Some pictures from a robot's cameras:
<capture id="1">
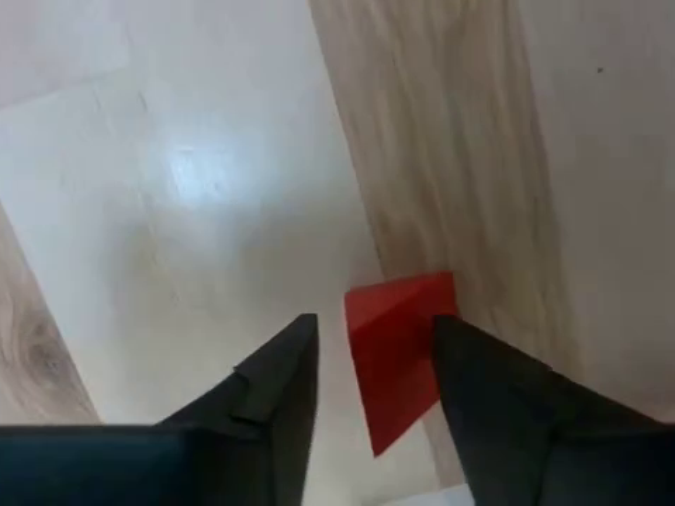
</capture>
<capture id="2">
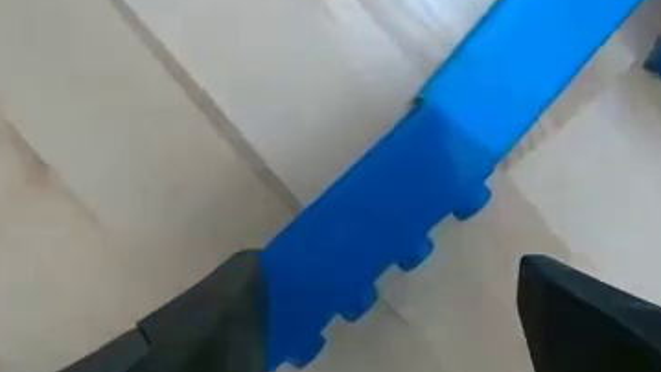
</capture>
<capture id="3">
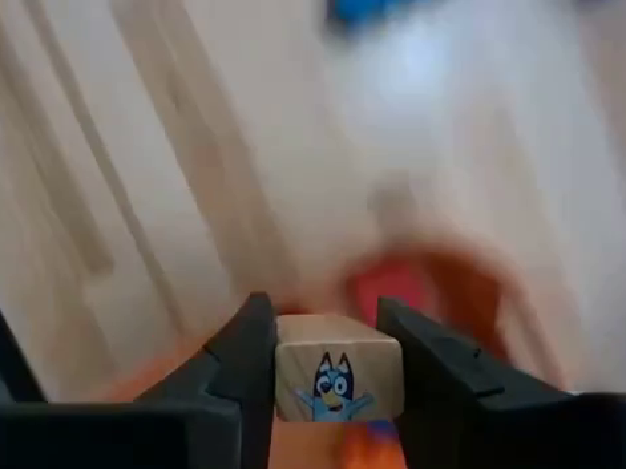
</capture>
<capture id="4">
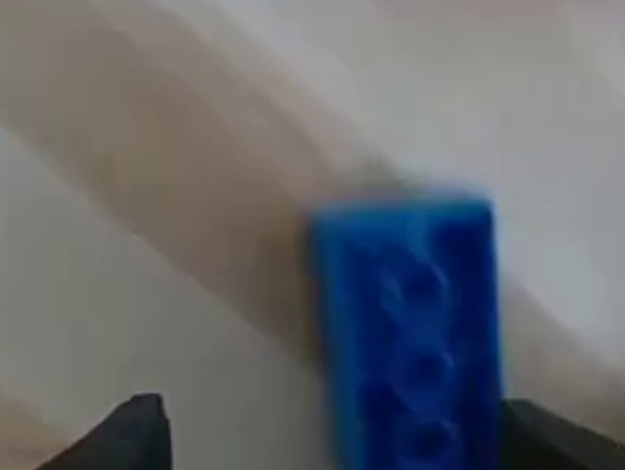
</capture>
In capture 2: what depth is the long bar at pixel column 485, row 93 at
about 5.2 inches

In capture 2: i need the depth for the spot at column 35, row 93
about 6.1 inches

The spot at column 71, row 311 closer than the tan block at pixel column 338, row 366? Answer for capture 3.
no

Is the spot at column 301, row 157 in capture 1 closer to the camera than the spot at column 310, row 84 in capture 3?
yes

